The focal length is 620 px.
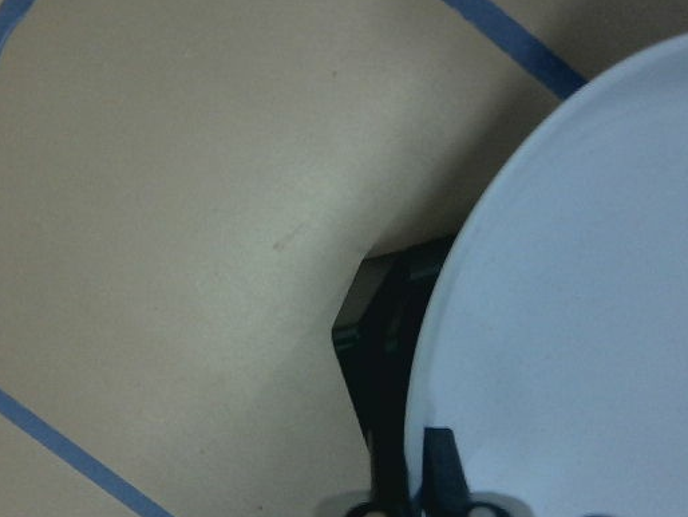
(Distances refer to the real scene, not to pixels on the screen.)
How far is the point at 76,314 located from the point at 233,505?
10.3cm

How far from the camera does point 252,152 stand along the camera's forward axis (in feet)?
0.742

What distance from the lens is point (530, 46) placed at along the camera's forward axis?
0.203 metres

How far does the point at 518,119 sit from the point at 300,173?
7.9cm

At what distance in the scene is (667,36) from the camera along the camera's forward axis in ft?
0.641

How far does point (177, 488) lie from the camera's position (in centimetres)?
26.7

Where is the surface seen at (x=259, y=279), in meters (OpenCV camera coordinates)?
(-0.033, 0.008, 0.239)

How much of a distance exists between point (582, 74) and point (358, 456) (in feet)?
0.550

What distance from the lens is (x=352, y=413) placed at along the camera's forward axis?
25.0 cm

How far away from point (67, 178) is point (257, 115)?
0.258 feet

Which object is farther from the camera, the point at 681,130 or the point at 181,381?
the point at 181,381

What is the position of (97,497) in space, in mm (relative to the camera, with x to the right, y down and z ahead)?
(-107, 103, 274)

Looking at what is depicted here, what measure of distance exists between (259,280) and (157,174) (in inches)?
2.16

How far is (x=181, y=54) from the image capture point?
0.723ft

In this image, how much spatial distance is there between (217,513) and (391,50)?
0.201m

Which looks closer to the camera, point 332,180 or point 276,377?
point 332,180

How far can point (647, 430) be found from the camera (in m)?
0.189

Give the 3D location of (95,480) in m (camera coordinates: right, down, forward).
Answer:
(-0.106, 0.095, 0.271)

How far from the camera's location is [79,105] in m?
0.230

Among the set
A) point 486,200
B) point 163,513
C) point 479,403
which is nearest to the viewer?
point 486,200

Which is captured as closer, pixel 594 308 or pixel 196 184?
pixel 594 308

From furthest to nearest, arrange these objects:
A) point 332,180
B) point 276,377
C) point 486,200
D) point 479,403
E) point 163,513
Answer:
point 163,513, point 276,377, point 332,180, point 479,403, point 486,200

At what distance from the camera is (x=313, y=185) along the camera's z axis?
22.6 cm
